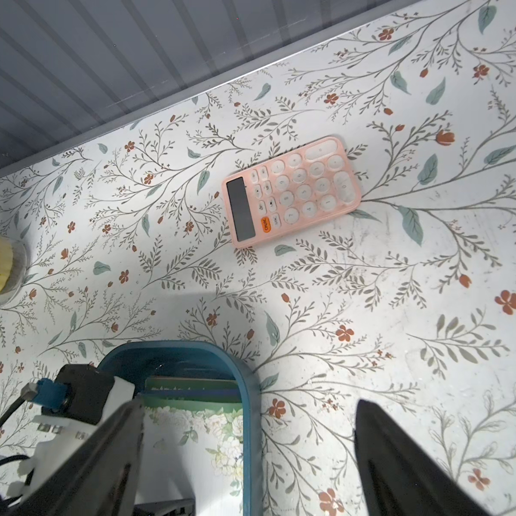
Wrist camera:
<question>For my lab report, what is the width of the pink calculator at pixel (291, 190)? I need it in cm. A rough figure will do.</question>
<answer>9</answer>
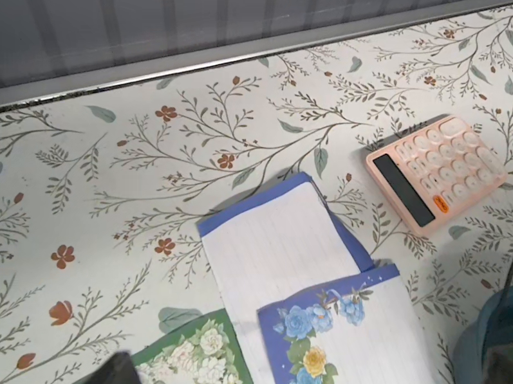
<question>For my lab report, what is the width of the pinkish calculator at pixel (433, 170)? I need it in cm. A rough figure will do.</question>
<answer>9</answer>
